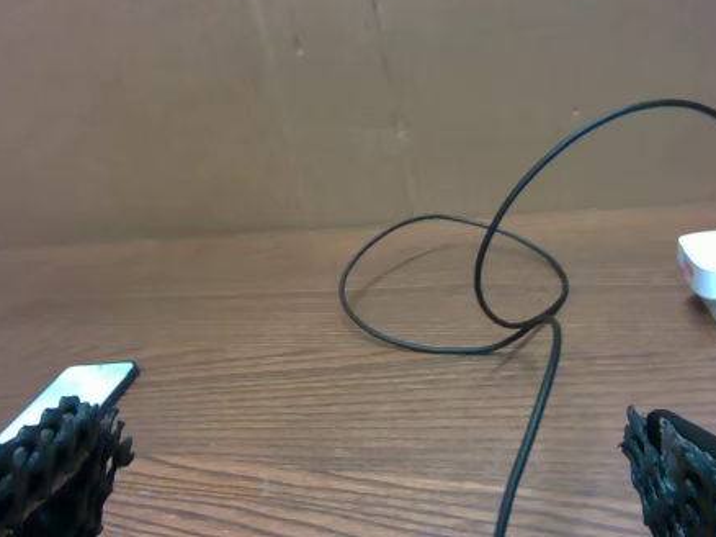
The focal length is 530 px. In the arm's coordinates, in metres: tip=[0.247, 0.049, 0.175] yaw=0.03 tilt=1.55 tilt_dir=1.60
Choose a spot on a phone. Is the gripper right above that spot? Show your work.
Phone: pixel (98, 382)
Where the gripper would land: below the picture
Gap right in the picture: about -0.278 m
Gap up in the picture: about 0.279 m
Picture right, in the arm's axes = (cos(yaw), sin(yaw)) = (cos(0.03), sin(0.03)) = (1.000, 0.030)
Picture up, in the arm's axes = (-sin(yaw), cos(yaw)) = (-0.030, 1.000)
Move = gap right * picture right + gap up * picture up = -0.278 * (1.000, 0.030) + 0.279 * (-0.030, 1.000) = (-0.286, 0.271) m
New position = tip + move = (0.247, 0.049) + (-0.286, 0.271) = (-0.039, 0.320) m
Length of the move = sqrt((-0.286)^2 + 0.271^2) = 0.394 m
Lined up (within 0.02 m)? 0.394 >= 0.02, so no
